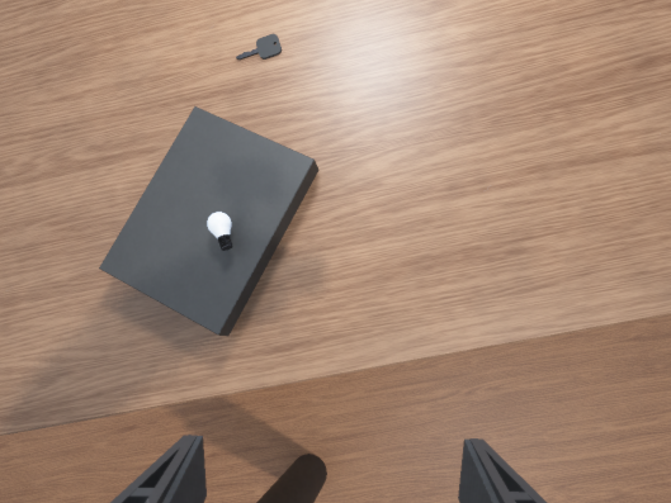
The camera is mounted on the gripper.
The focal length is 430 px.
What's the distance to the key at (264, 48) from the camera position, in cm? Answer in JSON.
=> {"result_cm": 50.3}
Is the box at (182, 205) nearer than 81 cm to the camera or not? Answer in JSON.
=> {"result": true}
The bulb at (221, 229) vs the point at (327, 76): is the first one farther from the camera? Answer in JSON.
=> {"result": false}
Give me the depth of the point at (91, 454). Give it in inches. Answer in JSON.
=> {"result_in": 44.8}
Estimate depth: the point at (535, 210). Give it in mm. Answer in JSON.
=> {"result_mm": 423}
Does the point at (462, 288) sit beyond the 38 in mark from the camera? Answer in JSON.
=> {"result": false}
